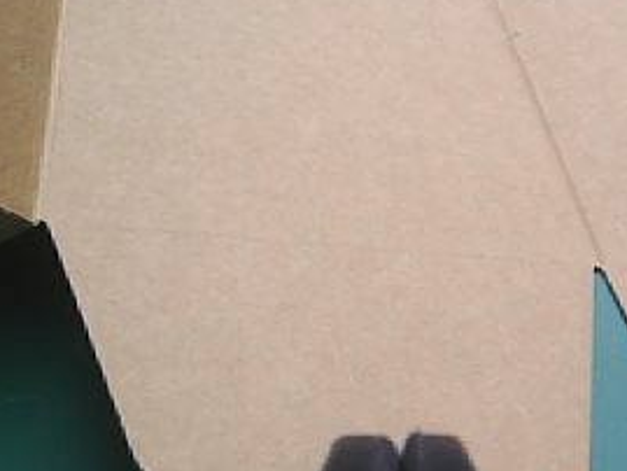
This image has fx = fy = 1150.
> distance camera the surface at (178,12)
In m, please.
Approximately 0.453m
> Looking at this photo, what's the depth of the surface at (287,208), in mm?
Approximately 377mm
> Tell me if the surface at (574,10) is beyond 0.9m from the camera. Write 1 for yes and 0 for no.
0
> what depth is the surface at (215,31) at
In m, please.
Approximately 0.450m
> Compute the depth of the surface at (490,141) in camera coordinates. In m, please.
Approximately 0.431m
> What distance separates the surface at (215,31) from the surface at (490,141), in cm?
Approximately 11.5cm
